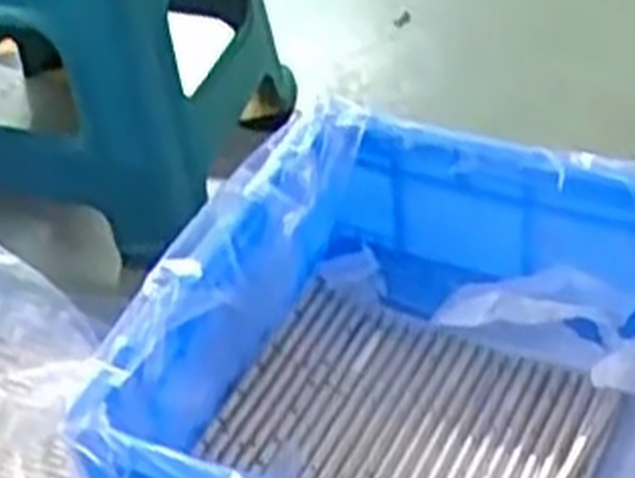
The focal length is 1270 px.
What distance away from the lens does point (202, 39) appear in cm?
125.8

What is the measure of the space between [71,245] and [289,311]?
0.32 m

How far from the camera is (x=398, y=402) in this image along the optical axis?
80.0 centimetres

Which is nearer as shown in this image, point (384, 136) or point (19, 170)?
point (384, 136)

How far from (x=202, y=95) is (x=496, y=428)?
530 mm

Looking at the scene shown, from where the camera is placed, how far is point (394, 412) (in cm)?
79.5

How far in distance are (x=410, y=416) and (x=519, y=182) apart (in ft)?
0.53

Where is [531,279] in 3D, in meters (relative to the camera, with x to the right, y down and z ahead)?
(0.139, 0.026, 0.830)

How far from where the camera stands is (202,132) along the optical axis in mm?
1065

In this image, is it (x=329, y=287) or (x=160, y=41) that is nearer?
(x=329, y=287)

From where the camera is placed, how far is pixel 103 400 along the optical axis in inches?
26.64

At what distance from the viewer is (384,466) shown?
0.76 m

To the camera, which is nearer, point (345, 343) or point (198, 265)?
point (198, 265)

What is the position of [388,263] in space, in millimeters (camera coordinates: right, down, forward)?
(49, 17, 880)

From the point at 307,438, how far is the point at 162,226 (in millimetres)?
308

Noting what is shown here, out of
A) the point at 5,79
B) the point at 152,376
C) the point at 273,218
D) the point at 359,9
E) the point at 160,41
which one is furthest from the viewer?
the point at 359,9

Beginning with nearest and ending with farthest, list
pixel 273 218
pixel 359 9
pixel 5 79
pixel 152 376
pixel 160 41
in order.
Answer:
pixel 152 376 < pixel 273 218 < pixel 160 41 < pixel 5 79 < pixel 359 9

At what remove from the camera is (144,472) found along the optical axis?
656 millimetres

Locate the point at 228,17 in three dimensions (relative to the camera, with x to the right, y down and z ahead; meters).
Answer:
(-0.084, -0.209, 1.198)

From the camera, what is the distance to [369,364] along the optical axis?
2.712 ft

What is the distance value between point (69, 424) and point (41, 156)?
15.49 inches

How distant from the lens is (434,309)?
0.84 metres

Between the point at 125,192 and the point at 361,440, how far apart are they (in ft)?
1.12
